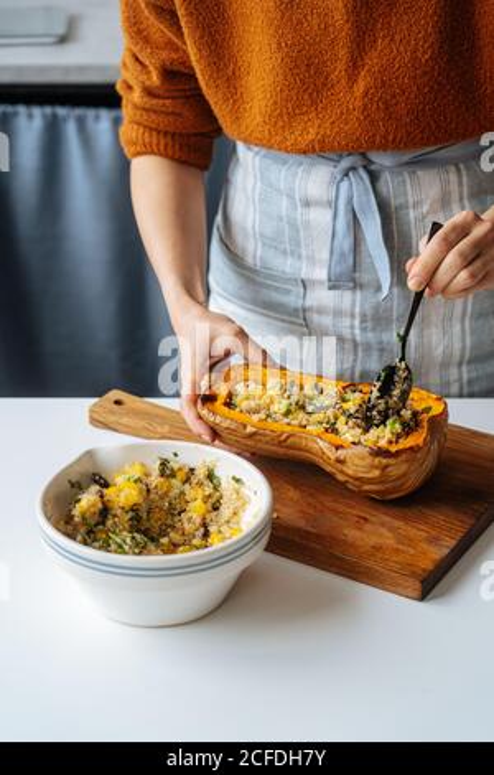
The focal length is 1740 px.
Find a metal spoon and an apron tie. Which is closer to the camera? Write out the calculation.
Metal spoon: at (396, 371), depth: about 159.2 cm
Apron tie: at (344, 230), depth: about 186.2 cm
Depths: 159.2 < 186.2
Closer to the camera: metal spoon
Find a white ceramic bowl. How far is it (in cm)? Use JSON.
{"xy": [157, 573], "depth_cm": 134.7}
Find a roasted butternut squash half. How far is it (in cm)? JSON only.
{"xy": [326, 427], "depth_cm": 158.6}
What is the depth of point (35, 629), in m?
1.420
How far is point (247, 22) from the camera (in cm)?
179.8
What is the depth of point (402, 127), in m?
1.771
